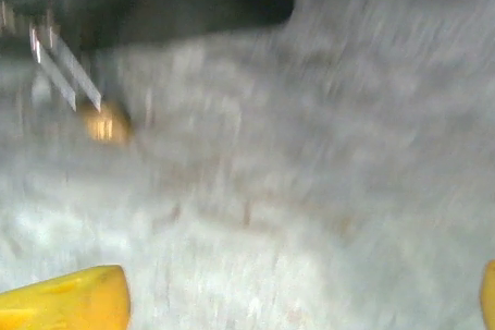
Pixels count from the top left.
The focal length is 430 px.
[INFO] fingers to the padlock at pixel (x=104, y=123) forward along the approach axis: 6 in
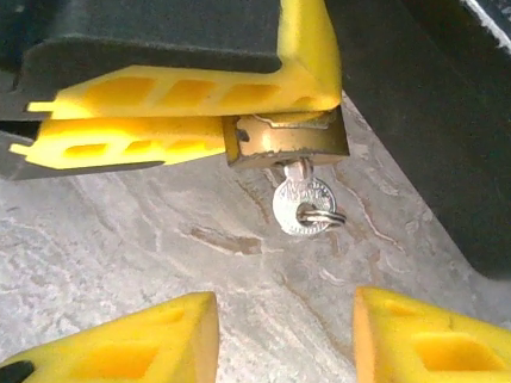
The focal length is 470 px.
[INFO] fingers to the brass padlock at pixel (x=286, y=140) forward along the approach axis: 1 in
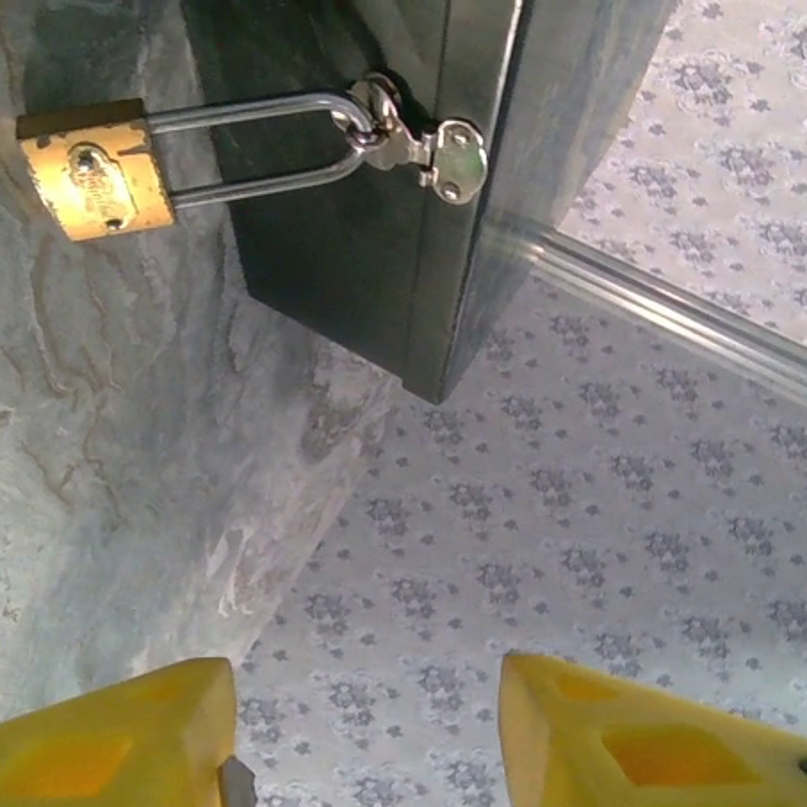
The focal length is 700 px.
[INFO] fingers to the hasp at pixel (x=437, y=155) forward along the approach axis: 4 in
